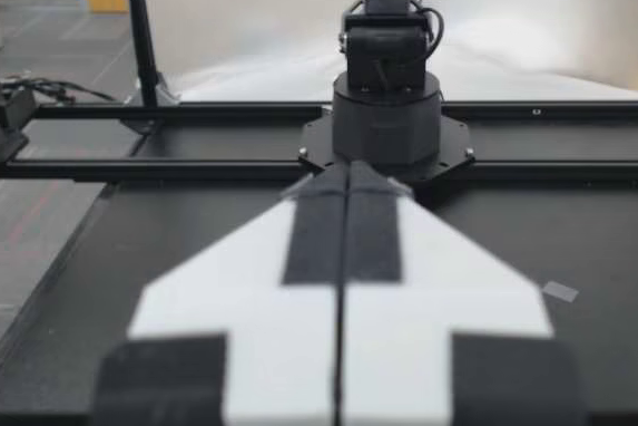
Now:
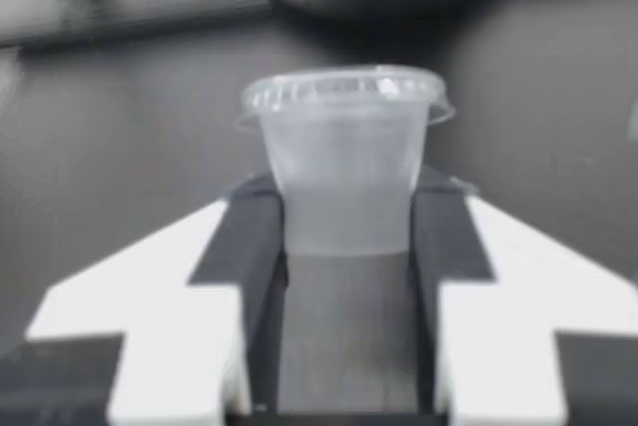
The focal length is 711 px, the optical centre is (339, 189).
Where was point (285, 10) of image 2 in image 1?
[310, 167]
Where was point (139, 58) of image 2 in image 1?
[197, 188]
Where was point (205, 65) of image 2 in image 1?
[247, 201]
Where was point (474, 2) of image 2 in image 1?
[449, 182]
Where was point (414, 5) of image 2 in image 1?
[405, 179]
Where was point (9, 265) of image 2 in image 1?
[103, 332]
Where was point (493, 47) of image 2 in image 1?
[458, 218]
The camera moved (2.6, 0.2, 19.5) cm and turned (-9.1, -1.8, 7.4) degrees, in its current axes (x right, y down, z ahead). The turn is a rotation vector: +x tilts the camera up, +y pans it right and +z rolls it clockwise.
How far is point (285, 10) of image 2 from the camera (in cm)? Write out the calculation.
Same point in image 1: (310, 167)
Lens distortion: small
Corrected for the turn = (310, 167) rotated by (9.1, 1.8, -7.4) degrees = (322, 55)
Disparity in y = 55 - 10 = 45 px
Pixels from centre = 55 - 189 = -134 px
Depth = (focal length * move down - pixels from centre * move ahead) / disparity = (711 * 0.2 - (-134) * 19.5) / 45 = (142.2 - (-2613)) / 45 = 2755.2 / 45 = 61.2 cm
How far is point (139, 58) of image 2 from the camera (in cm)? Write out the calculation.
Same point in image 1: (197, 188)
Lens distortion: small
Corrected for the turn = (197, 188) rotated by (9.1, 1.8, -7.4) degrees = (212, 92)
Disparity in x = 212 - 139 = 73 px
Pixels from centre = 212 - 339 = -127 px
Depth = (focal length * move right - pixels from centre * move ahead) / disparity = (711 * 2.6 - (-127) * 19.5) / 73 = (1848.6 - (-2476.5)) / 73 = 4325.1 / 73 = 59.2 cm
